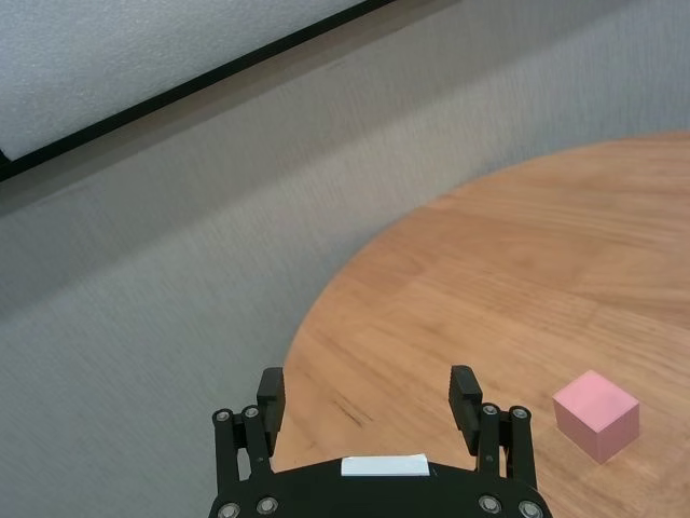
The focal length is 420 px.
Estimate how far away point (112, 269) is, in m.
0.455
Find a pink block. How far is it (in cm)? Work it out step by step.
Pixel: (597, 414)
Edges: (573, 441), (619, 388)
Span in the image = sqrt((619 - 573)^2 + (441 - 388)^2) = 70 px
Actual span ≈ 4.1 cm
Depth = focal length * actual span / span in the image = 420 * 4.1 / 70 = 24.6 cm
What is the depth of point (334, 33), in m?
0.448
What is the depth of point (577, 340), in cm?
30.4
